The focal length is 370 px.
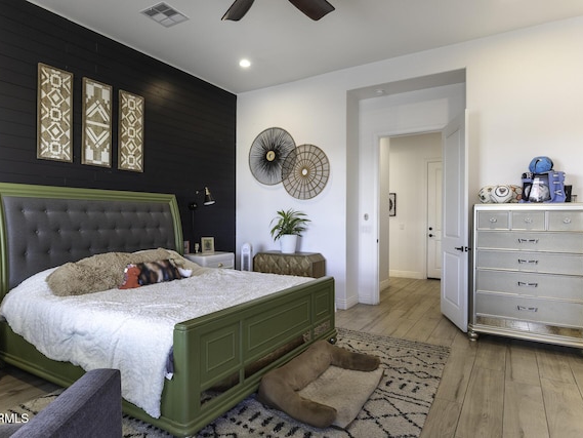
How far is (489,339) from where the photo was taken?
3557 millimetres

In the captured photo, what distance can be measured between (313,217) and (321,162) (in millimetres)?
731

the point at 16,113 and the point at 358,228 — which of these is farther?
the point at 358,228

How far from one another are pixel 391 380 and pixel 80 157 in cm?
331

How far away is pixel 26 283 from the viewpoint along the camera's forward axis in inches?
106

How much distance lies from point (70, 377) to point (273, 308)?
4.40 feet

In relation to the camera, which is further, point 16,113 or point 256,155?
point 256,155

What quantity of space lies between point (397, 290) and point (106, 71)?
497 cm

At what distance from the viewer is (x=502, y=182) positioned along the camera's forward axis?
3.71m

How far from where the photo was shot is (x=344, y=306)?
4652 millimetres

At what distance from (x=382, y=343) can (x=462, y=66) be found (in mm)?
2945

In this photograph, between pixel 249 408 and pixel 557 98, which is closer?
pixel 249 408

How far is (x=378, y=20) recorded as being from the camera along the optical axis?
342 centimetres

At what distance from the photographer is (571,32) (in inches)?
136

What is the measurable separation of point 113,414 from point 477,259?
3.34 m

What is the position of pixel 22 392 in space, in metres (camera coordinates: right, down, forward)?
(-1.79, 1.15, 2.40)

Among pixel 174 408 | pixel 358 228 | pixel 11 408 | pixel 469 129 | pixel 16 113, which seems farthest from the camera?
pixel 358 228

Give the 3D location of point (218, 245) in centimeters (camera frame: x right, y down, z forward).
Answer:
(-102, 37, 511)

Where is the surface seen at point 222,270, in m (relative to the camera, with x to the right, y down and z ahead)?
(-0.70, 0.52, 3.71)

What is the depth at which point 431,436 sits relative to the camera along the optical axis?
1961 millimetres

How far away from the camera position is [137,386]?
186cm

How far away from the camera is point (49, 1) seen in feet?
10.0

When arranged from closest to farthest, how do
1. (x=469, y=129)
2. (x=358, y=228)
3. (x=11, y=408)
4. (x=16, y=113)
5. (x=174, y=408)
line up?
1. (x=174, y=408)
2. (x=11, y=408)
3. (x=16, y=113)
4. (x=469, y=129)
5. (x=358, y=228)
